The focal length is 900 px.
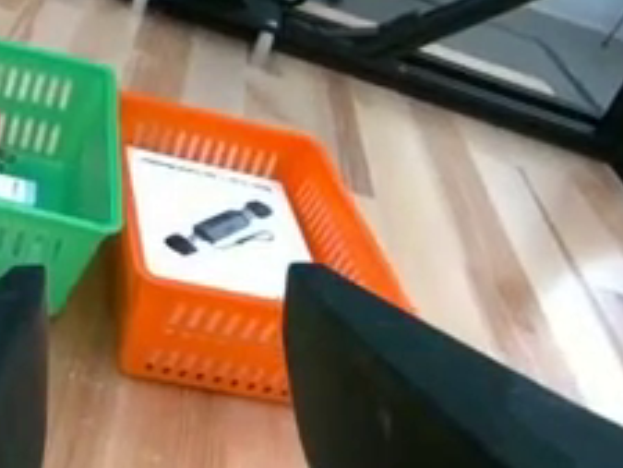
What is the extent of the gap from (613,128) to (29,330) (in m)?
0.835

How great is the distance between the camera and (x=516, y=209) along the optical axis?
682 millimetres

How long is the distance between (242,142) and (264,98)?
0.771ft

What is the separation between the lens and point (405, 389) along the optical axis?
0.080m

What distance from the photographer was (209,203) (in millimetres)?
416

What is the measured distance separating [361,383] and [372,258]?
1.006 feet

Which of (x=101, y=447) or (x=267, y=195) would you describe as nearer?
(x=101, y=447)

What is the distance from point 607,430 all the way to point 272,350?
0.938ft

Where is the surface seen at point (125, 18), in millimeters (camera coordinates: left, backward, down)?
(149, -705, -175)

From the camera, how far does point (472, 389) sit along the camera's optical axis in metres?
0.079

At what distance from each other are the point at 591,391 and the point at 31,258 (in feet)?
1.000

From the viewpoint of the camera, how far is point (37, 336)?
8.8 centimetres

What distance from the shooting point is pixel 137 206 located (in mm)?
389

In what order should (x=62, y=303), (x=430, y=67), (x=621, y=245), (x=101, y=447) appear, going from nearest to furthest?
(x=101, y=447) < (x=62, y=303) < (x=621, y=245) < (x=430, y=67)

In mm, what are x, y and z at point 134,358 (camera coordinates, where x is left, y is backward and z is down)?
(70, -351, 49)

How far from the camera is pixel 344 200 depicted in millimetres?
426

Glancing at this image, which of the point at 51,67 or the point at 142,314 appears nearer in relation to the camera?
the point at 142,314

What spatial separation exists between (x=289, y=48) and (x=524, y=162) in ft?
0.693

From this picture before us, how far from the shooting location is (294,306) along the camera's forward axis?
0.105 metres

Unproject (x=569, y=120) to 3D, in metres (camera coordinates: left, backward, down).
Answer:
(-0.221, -0.868, -0.104)

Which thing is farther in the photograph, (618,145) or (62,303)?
(618,145)

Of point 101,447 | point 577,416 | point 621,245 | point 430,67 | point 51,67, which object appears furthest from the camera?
point 430,67

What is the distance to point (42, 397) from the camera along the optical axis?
0.311ft
